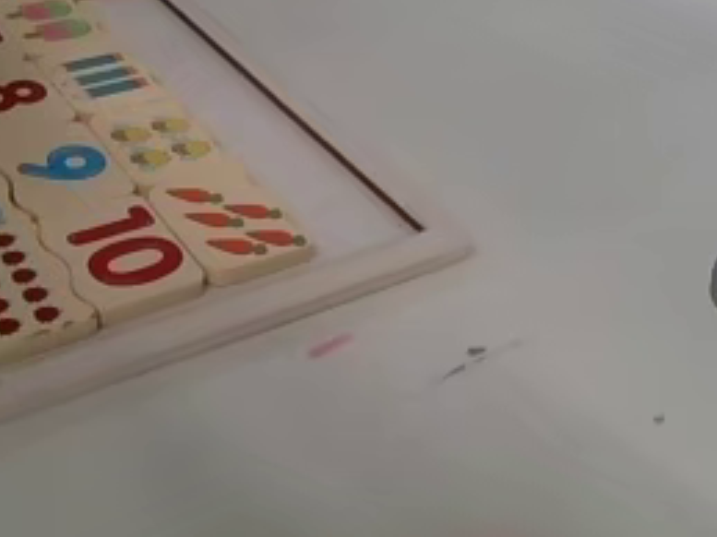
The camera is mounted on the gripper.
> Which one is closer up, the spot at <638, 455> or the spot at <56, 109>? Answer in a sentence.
Comparing how far the spot at <638, 455> and the spot at <56, 109> are from the camera, the nearer is the spot at <638, 455>.
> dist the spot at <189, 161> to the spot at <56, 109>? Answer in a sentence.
distance from the spot at <189, 161> to the spot at <56, 109> is roughly 4.2 cm
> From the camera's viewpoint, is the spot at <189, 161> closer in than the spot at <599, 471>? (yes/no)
no
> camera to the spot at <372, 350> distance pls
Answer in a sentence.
The estimated depth of the spot at <372, 350> from the camera is 23.0 cm.
